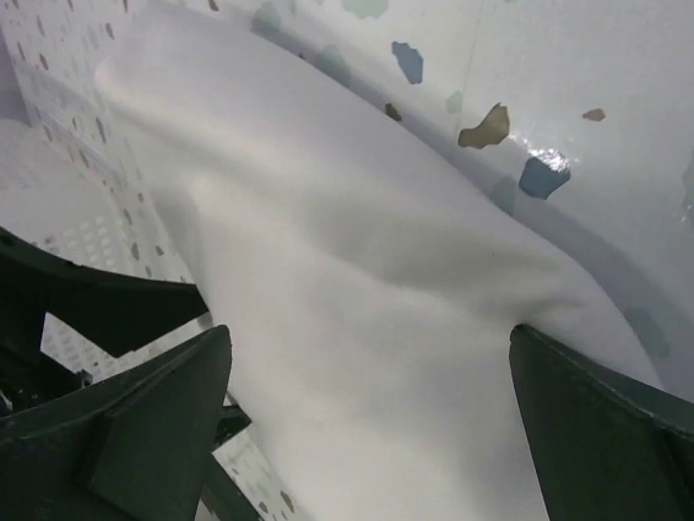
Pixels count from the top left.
fingertips to the white cloth at x=370, y=283 under 0.05 m? Reply YES or NO.
YES
